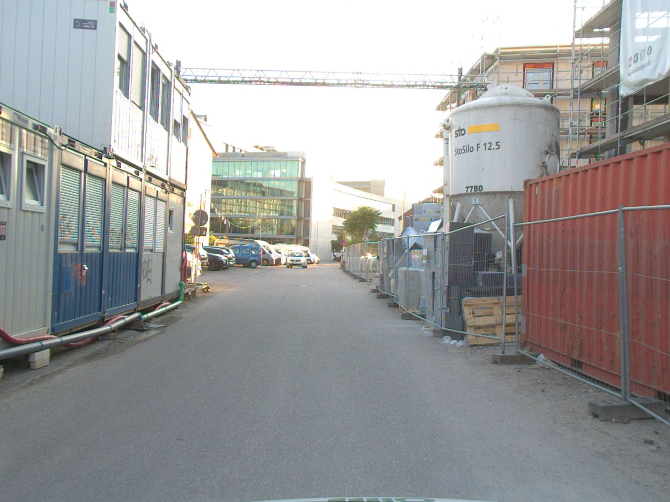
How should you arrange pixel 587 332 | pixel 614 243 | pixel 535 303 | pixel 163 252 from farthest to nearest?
pixel 163 252 → pixel 535 303 → pixel 587 332 → pixel 614 243

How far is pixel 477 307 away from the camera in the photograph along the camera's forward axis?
1175 centimetres

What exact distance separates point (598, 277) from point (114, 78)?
912 cm

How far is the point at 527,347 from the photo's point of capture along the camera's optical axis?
38.0 feet

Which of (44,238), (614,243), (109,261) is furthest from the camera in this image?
(109,261)

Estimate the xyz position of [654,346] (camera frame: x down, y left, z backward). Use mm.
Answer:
(823, -2885, -6067)

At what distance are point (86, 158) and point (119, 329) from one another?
321 centimetres

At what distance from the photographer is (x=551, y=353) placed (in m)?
9.67

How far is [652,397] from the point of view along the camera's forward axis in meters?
7.12

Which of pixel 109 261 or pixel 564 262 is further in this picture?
pixel 109 261

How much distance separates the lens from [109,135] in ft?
39.2

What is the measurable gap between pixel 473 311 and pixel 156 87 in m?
8.56

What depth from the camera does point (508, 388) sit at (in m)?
8.34

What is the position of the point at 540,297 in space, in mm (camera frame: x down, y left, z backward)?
(669, -3102, -10151)

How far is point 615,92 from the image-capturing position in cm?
2207

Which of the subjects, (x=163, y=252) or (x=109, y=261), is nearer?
(x=109, y=261)

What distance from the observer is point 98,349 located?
11263mm

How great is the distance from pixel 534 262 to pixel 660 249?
3.43 m

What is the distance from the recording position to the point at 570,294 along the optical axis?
29.6 feet

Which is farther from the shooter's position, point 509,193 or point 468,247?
point 509,193

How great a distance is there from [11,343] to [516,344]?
7826mm

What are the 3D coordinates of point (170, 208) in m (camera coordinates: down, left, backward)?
(-1.04, 4.19, -17.32)

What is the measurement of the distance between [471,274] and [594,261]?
15.0ft
